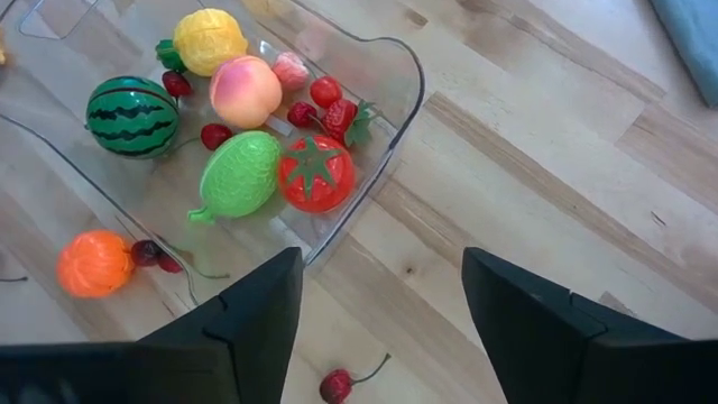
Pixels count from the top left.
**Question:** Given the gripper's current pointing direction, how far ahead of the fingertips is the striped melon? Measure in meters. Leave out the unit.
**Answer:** 0.172

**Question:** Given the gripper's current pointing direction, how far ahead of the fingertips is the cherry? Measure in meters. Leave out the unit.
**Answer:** 0.095

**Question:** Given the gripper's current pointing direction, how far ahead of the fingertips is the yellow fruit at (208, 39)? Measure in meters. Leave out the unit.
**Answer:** 0.205

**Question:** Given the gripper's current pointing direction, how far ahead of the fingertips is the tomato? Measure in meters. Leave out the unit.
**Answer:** 0.133

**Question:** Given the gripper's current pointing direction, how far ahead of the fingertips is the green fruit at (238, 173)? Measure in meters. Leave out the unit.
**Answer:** 0.147

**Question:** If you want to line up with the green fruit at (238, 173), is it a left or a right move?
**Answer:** left

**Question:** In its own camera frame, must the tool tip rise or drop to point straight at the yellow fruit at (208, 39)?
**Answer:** up

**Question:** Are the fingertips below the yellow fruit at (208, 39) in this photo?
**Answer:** yes

